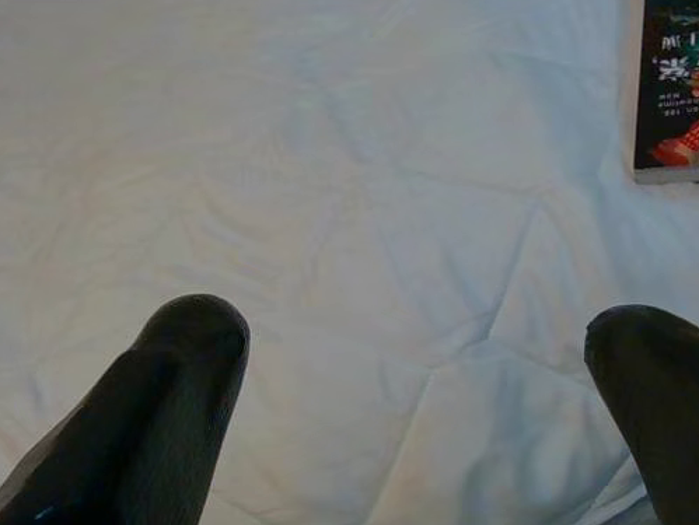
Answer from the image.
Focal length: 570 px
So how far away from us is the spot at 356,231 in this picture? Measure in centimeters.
34.6 centimeters.
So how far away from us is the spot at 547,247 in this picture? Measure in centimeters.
30.2 centimeters.
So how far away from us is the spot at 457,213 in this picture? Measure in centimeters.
32.9 centimeters.
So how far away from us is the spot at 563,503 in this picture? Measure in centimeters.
28.0 centimeters.
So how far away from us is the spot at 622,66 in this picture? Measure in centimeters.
34.2 centimeters.
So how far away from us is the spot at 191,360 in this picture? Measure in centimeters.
8.0 centimeters.
